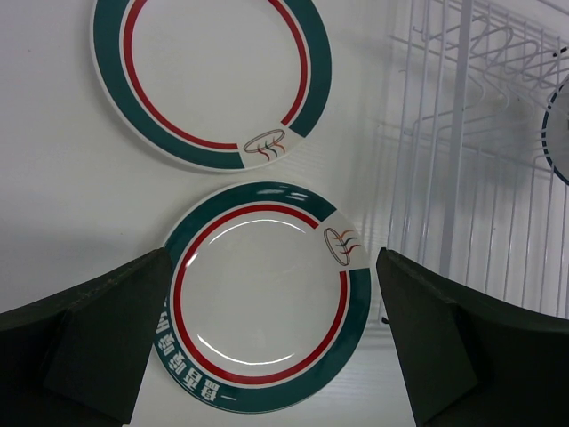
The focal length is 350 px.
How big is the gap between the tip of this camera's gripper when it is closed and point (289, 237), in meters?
0.18

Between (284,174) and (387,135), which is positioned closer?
(284,174)

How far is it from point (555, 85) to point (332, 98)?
0.33 metres

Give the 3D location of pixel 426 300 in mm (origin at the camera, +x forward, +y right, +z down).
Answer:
(100, 40, 25)

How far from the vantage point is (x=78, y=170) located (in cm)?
26.7

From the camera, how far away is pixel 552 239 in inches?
17.73

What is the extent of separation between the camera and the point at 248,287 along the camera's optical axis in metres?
0.31

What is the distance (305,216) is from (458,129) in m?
0.14

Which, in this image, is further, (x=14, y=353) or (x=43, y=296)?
(x=43, y=296)

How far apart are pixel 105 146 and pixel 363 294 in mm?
260

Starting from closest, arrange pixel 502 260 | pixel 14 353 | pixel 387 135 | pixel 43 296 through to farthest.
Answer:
pixel 14 353 → pixel 43 296 → pixel 387 135 → pixel 502 260

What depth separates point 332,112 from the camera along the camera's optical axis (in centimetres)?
34.4

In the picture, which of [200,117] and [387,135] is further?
[387,135]

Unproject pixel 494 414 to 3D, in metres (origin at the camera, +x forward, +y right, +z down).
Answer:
(0.071, 0.043, 0.041)

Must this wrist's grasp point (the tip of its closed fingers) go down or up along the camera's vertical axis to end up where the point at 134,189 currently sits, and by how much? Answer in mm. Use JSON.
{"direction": "up", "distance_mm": 38}

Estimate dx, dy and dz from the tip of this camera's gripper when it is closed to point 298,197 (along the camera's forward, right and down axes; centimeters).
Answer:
(16.6, 1.6, -3.3)

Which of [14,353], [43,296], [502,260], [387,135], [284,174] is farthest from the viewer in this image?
[502,260]

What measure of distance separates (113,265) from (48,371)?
0.714ft

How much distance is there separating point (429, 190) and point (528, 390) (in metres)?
0.34

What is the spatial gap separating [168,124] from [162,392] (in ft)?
0.72

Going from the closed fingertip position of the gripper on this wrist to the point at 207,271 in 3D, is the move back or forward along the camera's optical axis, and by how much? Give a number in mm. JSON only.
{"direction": "forward", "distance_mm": 149}

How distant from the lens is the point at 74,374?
83 mm

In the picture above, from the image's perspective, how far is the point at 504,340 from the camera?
0.06 metres

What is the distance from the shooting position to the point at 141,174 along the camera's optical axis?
11.13 inches

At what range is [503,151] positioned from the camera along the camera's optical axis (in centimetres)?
42.4

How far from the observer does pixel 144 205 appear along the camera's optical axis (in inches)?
11.14

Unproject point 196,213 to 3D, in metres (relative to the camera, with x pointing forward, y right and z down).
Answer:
(0.283, -0.074, -0.001)
